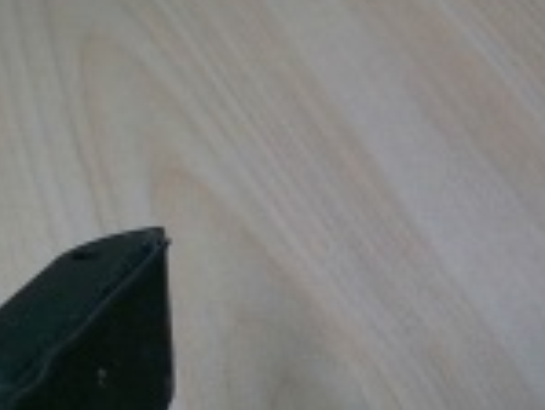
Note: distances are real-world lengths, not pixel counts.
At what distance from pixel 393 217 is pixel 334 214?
0.44 inches

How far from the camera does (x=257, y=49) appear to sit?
17.6 centimetres

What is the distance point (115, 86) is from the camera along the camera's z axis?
17.7 centimetres

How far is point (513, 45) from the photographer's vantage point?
165 millimetres

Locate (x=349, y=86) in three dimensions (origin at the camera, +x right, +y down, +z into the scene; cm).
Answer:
(1.6, -2.5, 16.6)

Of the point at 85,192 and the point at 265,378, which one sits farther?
the point at 85,192

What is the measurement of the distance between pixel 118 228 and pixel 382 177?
1.99 inches

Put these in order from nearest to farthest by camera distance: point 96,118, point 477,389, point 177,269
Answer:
point 477,389 < point 177,269 < point 96,118

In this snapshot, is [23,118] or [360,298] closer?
[360,298]

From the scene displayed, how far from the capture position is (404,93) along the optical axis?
0.533ft

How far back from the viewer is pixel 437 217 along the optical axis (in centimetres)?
14.5

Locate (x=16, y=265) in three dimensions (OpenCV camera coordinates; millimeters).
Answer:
(-46, 11, 155)

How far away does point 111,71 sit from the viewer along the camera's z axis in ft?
0.587

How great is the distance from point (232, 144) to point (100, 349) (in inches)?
3.41

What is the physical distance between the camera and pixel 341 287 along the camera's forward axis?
0.463 feet

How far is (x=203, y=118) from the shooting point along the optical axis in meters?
0.167

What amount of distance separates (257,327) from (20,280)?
0.046 meters

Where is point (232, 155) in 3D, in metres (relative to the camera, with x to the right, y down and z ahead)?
(-0.007, -0.010, 0.161)

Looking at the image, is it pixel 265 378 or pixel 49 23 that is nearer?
pixel 265 378

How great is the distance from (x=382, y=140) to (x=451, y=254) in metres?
0.029

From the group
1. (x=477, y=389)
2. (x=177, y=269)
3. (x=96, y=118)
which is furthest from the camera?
(x=96, y=118)

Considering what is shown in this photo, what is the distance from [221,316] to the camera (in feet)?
0.466
